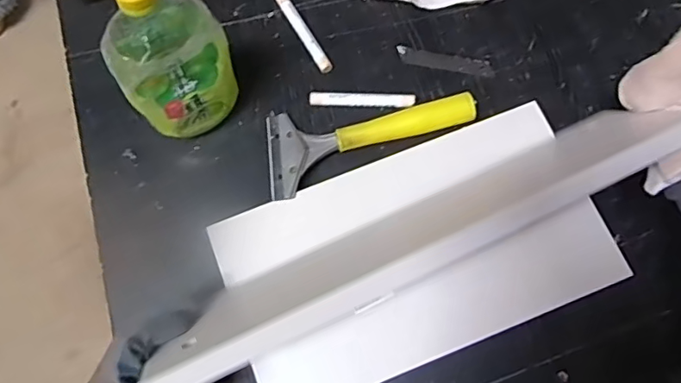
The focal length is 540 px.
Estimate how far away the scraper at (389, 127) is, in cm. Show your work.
Opposite edges: (267, 141), (476, 118)
Real span ~ 20.8 cm
Span in the image = sqrt((476 - 267)**2 + (141 - 118)**2) = 210 px
Depth = focal length * real span / span in the image = 540 * 20.8 / 210 = 53.5 cm
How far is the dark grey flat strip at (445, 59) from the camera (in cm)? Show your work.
Opposite edges: (398, 53), (494, 70)
Real span ~ 10.4 cm
Span in the image = sqrt((494 - 398)**2 + (70 - 53)**2) = 97 px
Depth = focal length * real span / span in the image = 540 * 10.4 / 97 = 57.9 cm
